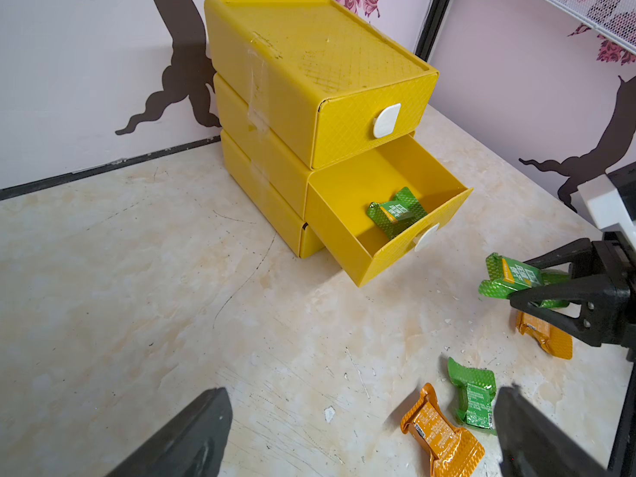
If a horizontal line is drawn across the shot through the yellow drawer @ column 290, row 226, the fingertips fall below it.
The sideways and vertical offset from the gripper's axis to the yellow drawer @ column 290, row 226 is 8.3cm to the left and 6.4cm down.
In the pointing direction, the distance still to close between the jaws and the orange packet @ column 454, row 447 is 11.7cm.
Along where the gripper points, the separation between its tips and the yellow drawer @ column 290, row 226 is 27.8cm.
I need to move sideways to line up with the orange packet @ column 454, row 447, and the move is 10.3cm to the right.
